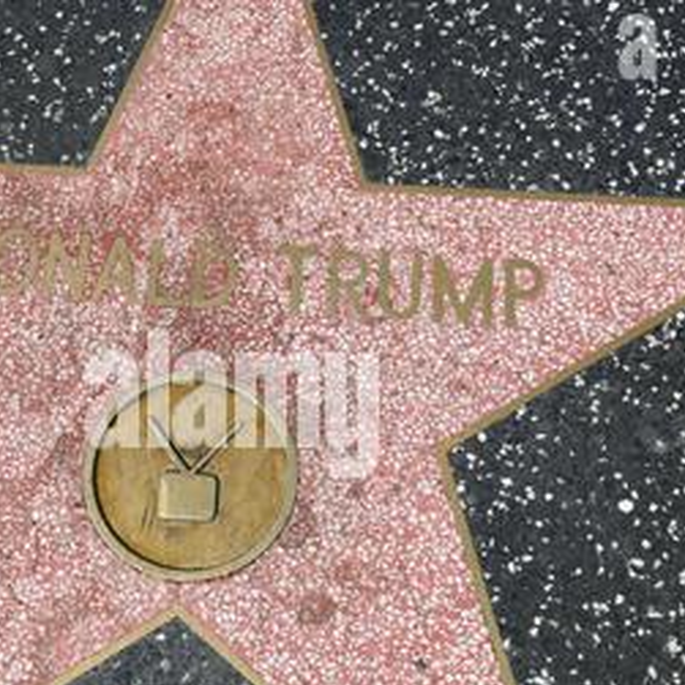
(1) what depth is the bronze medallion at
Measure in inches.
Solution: 42.8
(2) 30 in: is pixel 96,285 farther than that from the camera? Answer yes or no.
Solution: yes
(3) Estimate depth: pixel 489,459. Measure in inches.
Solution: 43.3
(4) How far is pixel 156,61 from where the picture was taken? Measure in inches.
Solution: 45.7
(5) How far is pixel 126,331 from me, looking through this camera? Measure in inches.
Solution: 44.2
